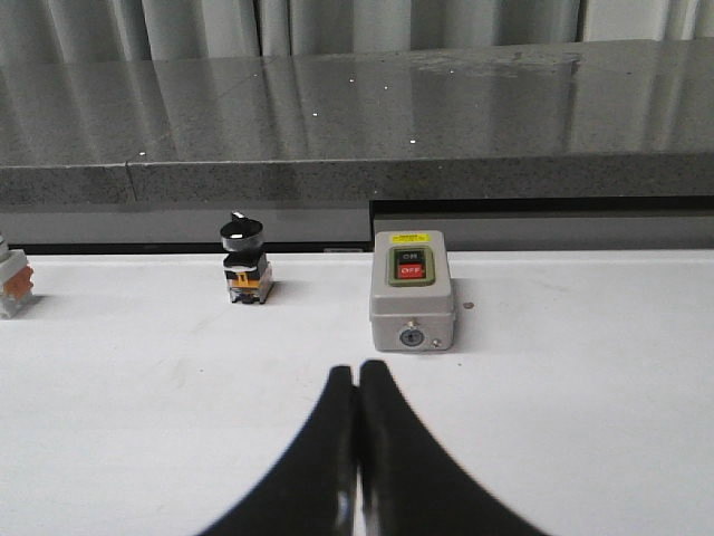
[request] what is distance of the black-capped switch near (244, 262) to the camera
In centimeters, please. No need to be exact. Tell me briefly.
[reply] The camera is separated from the black-capped switch near (244, 262) by 44 cm.
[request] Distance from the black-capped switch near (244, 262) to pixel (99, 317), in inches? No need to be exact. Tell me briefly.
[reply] The distance separating pixel (99, 317) and the black-capped switch near (244, 262) is roughly 5 in.
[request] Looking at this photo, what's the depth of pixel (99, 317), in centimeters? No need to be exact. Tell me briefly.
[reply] Pixel (99, 317) is at a depth of 46 cm.
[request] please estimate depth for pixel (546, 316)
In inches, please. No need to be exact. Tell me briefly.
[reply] Pixel (546, 316) lies at roughly 17 in from the camera.
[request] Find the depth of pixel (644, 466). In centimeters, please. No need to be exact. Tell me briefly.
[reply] From where the picture was taken, pixel (644, 466) is about 30 cm away.
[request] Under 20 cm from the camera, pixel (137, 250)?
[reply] nope
